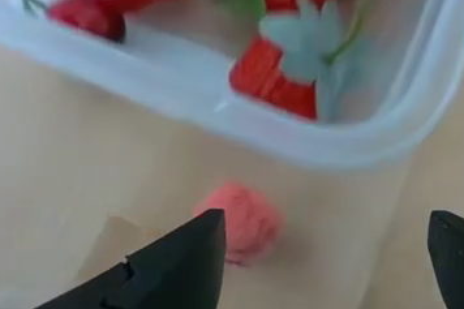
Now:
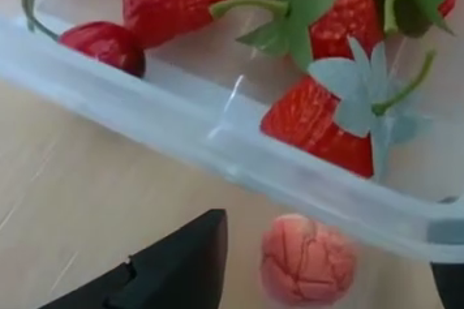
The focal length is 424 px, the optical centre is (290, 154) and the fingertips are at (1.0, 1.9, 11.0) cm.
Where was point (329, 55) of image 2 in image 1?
[277, 13]
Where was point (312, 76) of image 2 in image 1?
[262, 32]
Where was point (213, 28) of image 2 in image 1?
out of view
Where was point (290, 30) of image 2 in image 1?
out of view
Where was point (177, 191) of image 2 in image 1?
[160, 142]
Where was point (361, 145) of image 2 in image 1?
[307, 91]
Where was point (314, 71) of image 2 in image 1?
[263, 27]
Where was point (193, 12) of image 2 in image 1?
out of view
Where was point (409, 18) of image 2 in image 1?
out of view
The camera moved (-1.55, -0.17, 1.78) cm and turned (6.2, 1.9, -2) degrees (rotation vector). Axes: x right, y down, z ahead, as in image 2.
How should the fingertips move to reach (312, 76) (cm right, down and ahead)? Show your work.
Same point in image 1: (262, 32)
Lens distortion: small
Without the rotation = (262, 32) rotated by (-6.2, -1.9, 2) degrees = (252, 79)
Disparity in x = 252 - 312 = -60 px
Pixels from centre = 252 - 290 = -38 px
Depth = (focal length · move right - pixels from centre · move ahead) / disparity = (424 · (-1.55) - (-38) · 1.78) / (-60) = (-657.2 - (-67.64)) / (-60) = -589.56 / (-60) = 9.8 cm
Right of the camera = (x - centre x) · depth / focal length = (312 - 290) · 9.8 / 424 = 0.5 cm
Down from the camera = (y - centre y) · depth / focal length = (76 - 154) · 9.8 / 424 = -1.8 cm
Offset = (right, down, depth) - fingertips = (0.5, -1.8, 9.8) - (1.0, 1.9, 11.0) = (-0.5, -3.7, -1.2) cm
Between the fingers? no
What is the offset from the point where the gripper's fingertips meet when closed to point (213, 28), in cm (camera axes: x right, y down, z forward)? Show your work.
Same point in image 1: out of view, so can't triangulate
Estimated depth ≈ 14.2 cm
Right of the camera = (x - centre x) · depth / focal length = (213 - 290) · 14.2 / 424 = -2.6 cm
Down from the camera = (y - centre y) · depth / focal length = (28 - 154) · 14.2 / 424 = -4.2 cm
Offset = (right, down, depth) - fingertips = (-2.6, -4.2, 14.2) - (1.0, 1.9, 11.0) = (-3.6, -6.1, 3.2) cm
Between the fingers? no
